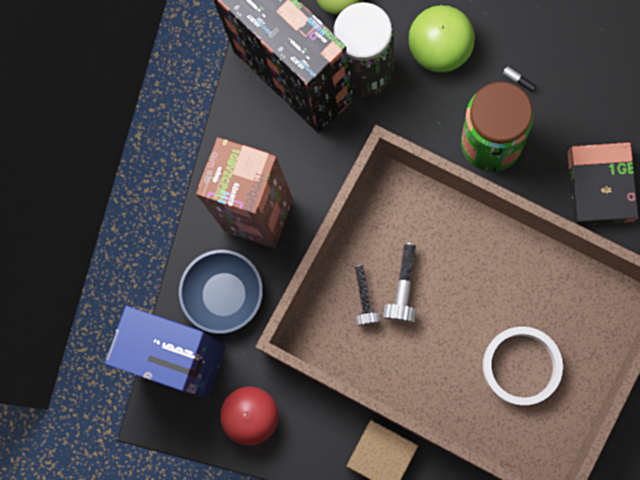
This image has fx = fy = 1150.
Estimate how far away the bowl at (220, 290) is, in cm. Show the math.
Actual size ~ 10.0 cm
Opposite edges: (220, 250), (220, 332)
Size in pixels = 332 - 250 = 82 px
Depth = focal length * actual size / size in pixels = 1150 * 10.0 / 82 = 140.2 cm
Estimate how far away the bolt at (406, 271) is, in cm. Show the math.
Actual size ~ 9.6 cm
Opposite edges: (398, 321), (411, 244)
Size in pixels = sqrt((411 - 398)**2 + (321 - 244)**2) = 78 px
Depth = focal length * actual size / size in pixels = 1150 * 9.6 / 78 = 141.5 cm
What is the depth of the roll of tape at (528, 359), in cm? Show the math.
Actual size ~ 9.1 cm
Opposite edges: (495, 394), (549, 339)
Size in pixels = sqrt((549 - 495)**2 + (394 - 339)**2) = 77 px
Depth = focal length * actual size / size in pixels = 1150 * 9.1 / 77 = 135.9 cm
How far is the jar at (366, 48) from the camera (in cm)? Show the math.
Actual size ~ 5.6 cm
Opposite edges: (348, 55), (393, 40)
Size in pixels = sqrt((393 - 348)**2 + (55 - 40)**2) = 47 px
Depth = focal length * actual size / size in pixels = 1150 * 5.6 / 47 = 137.0 cm
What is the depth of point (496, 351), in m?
1.382
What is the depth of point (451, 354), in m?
1.384
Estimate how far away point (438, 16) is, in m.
1.392
